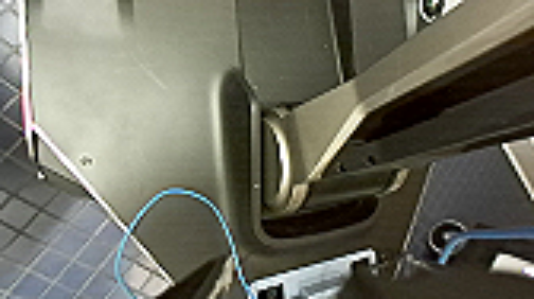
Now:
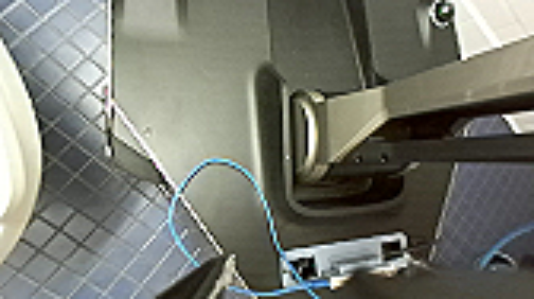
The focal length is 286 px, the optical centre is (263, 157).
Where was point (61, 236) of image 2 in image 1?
out of view
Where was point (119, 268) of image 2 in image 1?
[50, 277]
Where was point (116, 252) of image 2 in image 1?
[45, 261]
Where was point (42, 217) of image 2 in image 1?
out of view
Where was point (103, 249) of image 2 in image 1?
[30, 258]
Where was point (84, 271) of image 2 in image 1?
[7, 284]
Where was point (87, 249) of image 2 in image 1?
[8, 259]
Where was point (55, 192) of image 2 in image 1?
out of view
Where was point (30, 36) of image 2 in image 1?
out of view
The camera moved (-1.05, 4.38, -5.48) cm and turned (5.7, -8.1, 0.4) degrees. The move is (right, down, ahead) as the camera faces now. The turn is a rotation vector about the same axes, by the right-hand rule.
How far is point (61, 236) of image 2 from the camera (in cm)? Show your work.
Same point in image 1: out of view, so can't triangulate
Depth ≈ 58.5 cm
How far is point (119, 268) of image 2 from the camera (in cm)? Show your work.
Same point in image 1: (50, 277)
Lens distortion: small
Corrected for the turn = (50, 277) rotated by (-5.7, 8.1, -0.4) degrees = (100, 301)
Disparity in y = 301 - 268 = 33 px
Pixels from centre = 301 - 157 = 144 px
Depth = (focal length · move down - pixels from centre · move ahead) / disparity = (286 · 4.38 - 144 · (-5.48)) / 33 = (1252.68 - (-789.12)) / 33 = 2041.8 / 33 = 61.9 cm
